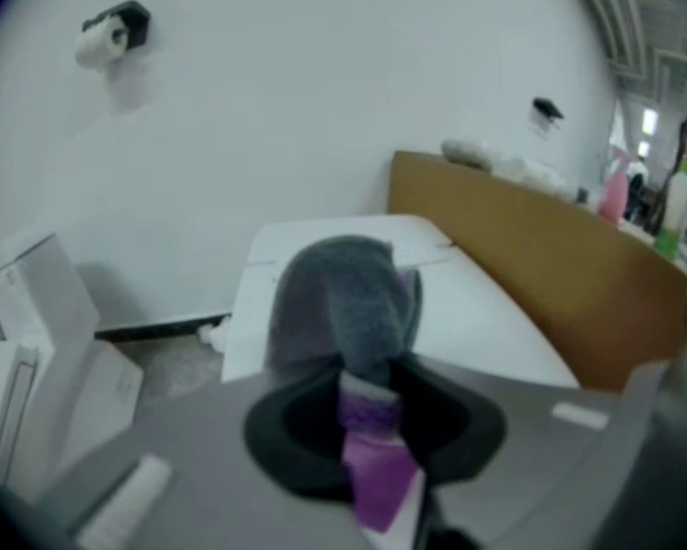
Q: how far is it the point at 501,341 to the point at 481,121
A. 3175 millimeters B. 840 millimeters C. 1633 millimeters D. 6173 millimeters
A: B.
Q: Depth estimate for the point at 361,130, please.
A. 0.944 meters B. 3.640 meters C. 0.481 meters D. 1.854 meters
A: C.
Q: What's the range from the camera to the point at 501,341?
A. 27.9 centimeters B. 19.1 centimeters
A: B.
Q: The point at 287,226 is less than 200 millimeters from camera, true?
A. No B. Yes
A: A.
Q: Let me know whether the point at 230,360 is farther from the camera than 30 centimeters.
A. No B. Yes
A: A.
